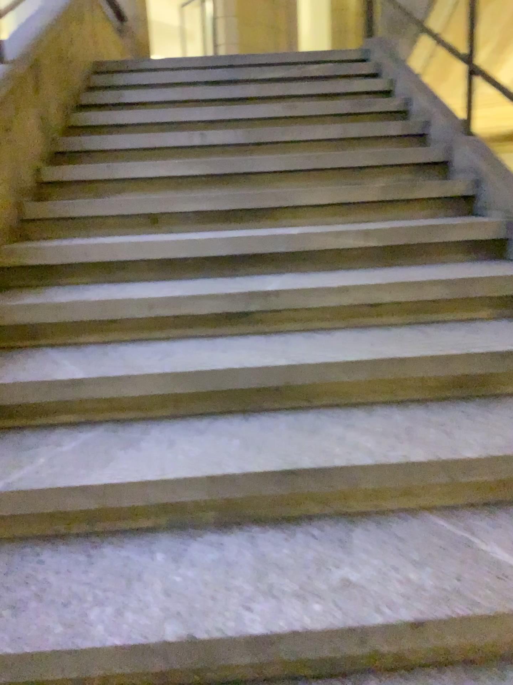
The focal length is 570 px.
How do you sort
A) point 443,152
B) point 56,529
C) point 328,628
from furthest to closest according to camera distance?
point 443,152, point 56,529, point 328,628

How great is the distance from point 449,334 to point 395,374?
0.75 ft

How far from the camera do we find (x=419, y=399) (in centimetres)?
166

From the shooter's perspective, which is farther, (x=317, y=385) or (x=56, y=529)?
(x=317, y=385)

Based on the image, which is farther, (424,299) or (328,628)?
(424,299)

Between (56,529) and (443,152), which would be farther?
(443,152)

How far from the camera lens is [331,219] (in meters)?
2.46

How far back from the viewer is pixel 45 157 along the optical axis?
2758 mm

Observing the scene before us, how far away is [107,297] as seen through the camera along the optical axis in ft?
6.15

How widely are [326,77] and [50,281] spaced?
240cm

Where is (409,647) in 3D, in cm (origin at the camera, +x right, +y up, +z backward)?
(29, -58, -107)

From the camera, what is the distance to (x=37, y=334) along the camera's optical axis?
1886mm

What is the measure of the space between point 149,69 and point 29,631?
146 inches

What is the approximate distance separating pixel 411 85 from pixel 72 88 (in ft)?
6.49

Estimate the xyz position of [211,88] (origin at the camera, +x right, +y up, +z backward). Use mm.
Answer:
(-278, 1545, -3592)

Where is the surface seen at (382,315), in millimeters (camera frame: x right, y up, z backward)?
(426, 65, -1926)

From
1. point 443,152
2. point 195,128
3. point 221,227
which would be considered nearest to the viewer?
point 221,227

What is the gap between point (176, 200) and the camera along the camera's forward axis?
2436 millimetres

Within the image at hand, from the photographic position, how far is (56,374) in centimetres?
161

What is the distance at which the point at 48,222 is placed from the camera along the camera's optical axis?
2.38 metres

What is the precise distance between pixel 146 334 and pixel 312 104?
201 cm

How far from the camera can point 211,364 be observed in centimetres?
163

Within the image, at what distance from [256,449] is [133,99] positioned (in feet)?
9.05
